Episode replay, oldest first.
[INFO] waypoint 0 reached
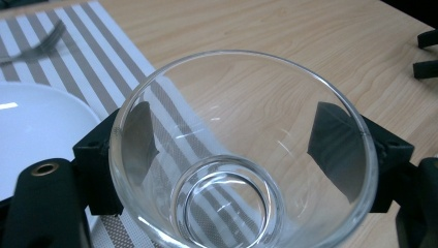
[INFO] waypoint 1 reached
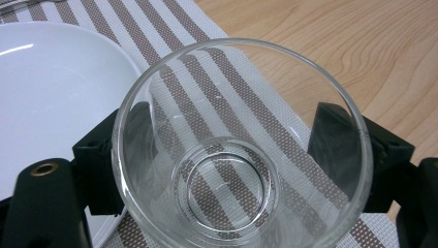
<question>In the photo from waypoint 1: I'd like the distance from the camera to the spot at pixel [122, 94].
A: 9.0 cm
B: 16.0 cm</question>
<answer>B</answer>
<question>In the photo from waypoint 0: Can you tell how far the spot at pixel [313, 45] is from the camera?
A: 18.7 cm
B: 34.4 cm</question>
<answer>B</answer>
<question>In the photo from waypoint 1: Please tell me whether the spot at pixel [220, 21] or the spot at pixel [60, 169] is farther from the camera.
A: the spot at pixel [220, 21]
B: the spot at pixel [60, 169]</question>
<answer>A</answer>
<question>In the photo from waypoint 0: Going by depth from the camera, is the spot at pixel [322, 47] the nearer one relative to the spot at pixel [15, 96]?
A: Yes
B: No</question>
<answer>B</answer>
